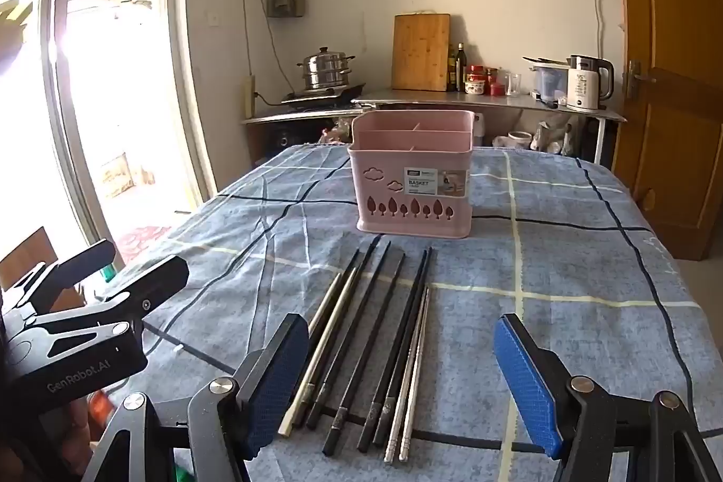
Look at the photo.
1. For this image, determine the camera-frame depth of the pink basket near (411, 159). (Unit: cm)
36.3 cm
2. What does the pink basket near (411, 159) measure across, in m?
0.138 m
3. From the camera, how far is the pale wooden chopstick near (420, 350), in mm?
253 mm
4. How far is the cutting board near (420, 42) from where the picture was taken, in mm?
1511 mm
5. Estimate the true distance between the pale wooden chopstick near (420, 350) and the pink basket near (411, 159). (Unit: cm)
21.1 cm
